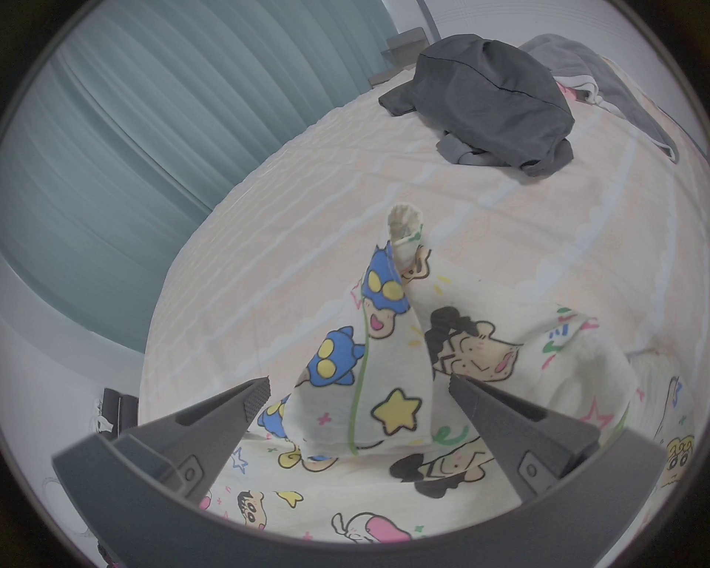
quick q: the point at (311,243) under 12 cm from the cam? Nope
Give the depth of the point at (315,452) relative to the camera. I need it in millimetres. 80 mm
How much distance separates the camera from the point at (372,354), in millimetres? 98 mm
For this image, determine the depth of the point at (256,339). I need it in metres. 0.182 m
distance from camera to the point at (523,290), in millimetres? 91 mm
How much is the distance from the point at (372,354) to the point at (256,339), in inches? 5.5 in
